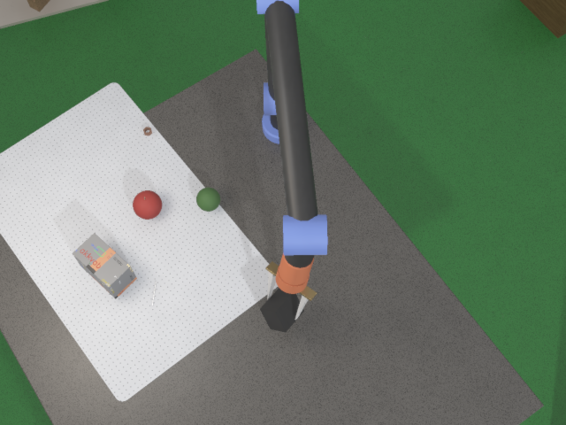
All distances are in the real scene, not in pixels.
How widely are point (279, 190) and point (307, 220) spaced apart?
0.454 m

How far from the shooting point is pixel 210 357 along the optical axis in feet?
5.954

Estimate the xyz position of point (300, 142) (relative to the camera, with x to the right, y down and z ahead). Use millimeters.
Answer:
(32, -130, 1549)

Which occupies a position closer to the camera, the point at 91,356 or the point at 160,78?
the point at 91,356

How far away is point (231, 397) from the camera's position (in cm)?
177.8

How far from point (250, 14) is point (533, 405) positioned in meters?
1.998

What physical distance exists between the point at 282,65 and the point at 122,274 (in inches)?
23.33

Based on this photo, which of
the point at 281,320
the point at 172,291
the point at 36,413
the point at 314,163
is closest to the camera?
the point at 281,320

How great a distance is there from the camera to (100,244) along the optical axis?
6.032 ft

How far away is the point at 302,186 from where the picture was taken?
1538 millimetres

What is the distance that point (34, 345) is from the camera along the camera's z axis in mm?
1832

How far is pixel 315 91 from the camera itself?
121.38 inches

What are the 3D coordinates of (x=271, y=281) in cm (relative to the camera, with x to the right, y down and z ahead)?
(-2.5, 14.2, 171.2)

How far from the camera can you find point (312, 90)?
3.085 m

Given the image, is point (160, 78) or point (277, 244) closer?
point (277, 244)

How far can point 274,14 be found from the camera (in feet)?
5.185

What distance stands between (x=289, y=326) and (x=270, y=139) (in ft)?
1.625
